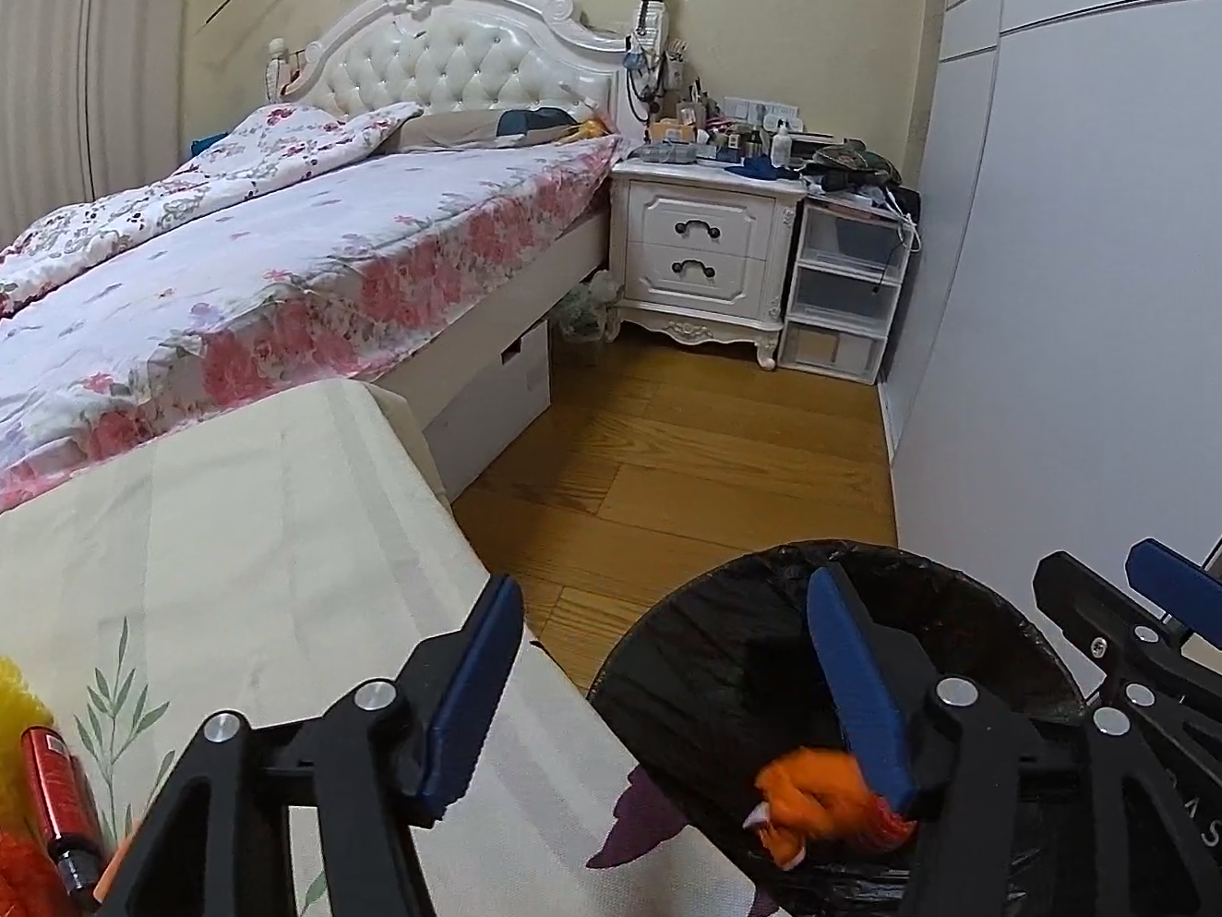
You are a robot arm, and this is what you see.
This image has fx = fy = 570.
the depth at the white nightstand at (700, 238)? Its depth is about 59.6 in.
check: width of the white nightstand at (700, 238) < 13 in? no
